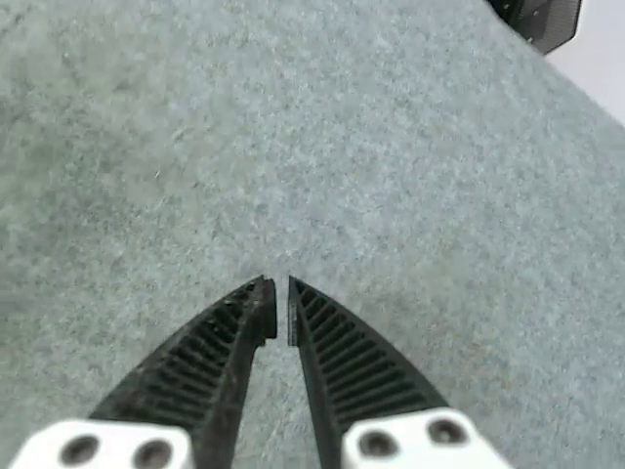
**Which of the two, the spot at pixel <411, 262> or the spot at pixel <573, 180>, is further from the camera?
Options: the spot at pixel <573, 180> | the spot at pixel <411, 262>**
the spot at pixel <573, 180>

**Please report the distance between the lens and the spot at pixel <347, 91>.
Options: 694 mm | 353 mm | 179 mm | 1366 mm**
353 mm

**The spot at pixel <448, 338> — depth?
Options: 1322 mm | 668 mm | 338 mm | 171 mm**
338 mm

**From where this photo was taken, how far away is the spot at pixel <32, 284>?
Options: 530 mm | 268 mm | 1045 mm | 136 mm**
268 mm

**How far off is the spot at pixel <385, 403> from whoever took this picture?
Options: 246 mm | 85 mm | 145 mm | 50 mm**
85 mm

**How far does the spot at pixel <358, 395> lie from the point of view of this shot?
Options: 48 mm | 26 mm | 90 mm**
90 mm

